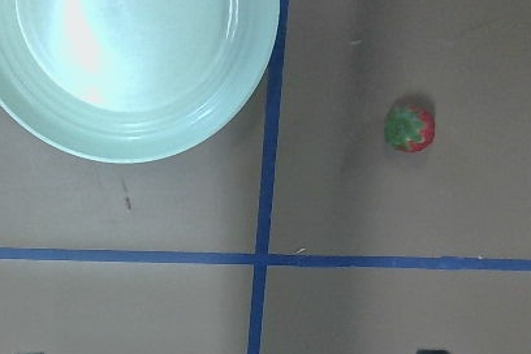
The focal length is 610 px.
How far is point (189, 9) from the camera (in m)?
0.388
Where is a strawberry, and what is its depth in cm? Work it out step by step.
Position in the image: (411, 125)
Edges: (409, 106), (409, 151)
Size in pixels = 151 - 106 = 45 px
Actual size: about 3.0 cm
Depth = focal length * actual size / size in pixels = 610 * 3.0 / 45 = 40.7 cm
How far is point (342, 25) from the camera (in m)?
0.396
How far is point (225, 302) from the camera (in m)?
0.482
